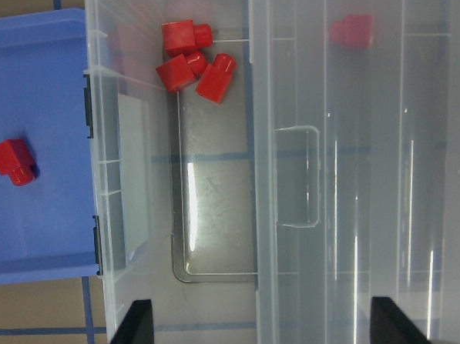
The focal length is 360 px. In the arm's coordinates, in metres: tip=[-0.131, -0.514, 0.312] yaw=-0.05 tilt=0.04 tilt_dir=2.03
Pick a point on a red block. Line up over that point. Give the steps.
Red block: at (12, 160)
Spot straight below the gripper: (248, 203)
Error right in the image ≈ -0.294 m
Error up in the image ≈ 0.063 m
Image right, in the arm's axes = (cos(yaw), sin(yaw)) = (cos(-0.05), sin(-0.05)) = (0.999, -0.050)
Image up, in the arm's axes = (-sin(yaw), cos(yaw)) = (0.050, 0.999)
Move = error right · image right + error up · image up = -0.294 · (0.999, -0.050) + 0.063 · (0.050, 0.999) = (-0.291, 0.078) m
Target = tip + move = (-0.131, -0.514) + (-0.291, 0.078) = (-0.422, -0.436) m
Length of the move = √((-0.291)² + 0.078²) = 0.301 m
Lined up before moving (within 0.02 m)? 0.301 ≥ 0.02, so no
